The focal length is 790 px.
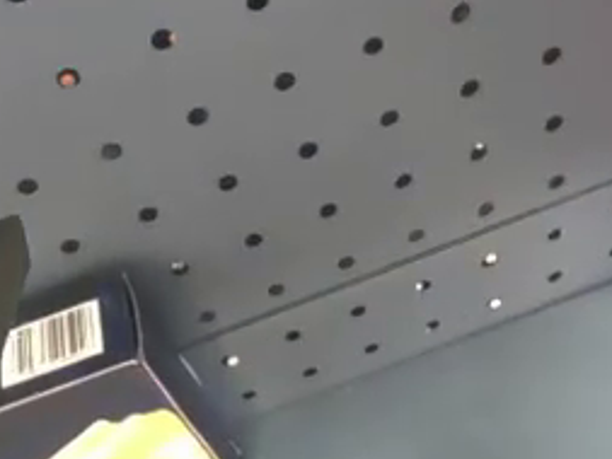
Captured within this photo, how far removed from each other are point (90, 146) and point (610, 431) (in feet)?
0.61

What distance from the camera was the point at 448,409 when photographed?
287 mm

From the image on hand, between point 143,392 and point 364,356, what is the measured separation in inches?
4.27

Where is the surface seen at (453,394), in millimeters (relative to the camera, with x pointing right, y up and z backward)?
(55, -61, -292)

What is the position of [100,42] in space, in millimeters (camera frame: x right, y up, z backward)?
(-49, 45, -194)

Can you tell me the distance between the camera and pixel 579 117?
255 millimetres

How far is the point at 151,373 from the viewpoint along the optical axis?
21.9 cm

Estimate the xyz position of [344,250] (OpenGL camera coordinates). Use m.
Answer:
(0.013, -0.007, -0.266)

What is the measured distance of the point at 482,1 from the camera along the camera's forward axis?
0.22 metres

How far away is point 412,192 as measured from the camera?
257mm

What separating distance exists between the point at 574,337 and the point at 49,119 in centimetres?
19.9

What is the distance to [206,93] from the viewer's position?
211 mm

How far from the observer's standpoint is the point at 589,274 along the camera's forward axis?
31.1 centimetres

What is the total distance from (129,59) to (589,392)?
18.8 cm

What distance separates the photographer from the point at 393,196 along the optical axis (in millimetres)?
256

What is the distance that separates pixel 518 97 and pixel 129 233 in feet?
0.40

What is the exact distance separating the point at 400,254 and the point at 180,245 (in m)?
0.08

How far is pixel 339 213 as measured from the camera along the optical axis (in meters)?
0.25
